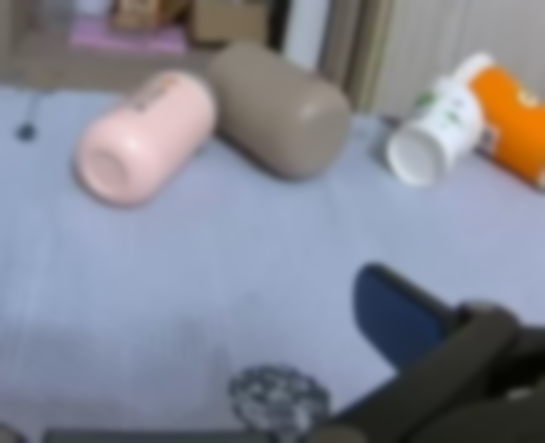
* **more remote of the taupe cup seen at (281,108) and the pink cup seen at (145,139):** The taupe cup
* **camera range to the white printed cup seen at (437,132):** 44.8 cm
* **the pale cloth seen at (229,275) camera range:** 34.4 cm
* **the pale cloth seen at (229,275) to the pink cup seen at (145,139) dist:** 9.8 cm
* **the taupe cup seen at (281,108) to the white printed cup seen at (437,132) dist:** 12.7 cm
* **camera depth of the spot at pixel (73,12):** 87.2 cm
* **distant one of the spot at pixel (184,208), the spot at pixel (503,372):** The spot at pixel (184,208)
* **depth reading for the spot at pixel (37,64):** 75.7 cm
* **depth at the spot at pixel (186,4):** 89.1 cm
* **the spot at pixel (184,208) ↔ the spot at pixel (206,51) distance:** 54.3 cm
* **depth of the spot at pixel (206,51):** 87.1 cm
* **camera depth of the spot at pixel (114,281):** 31.8 cm
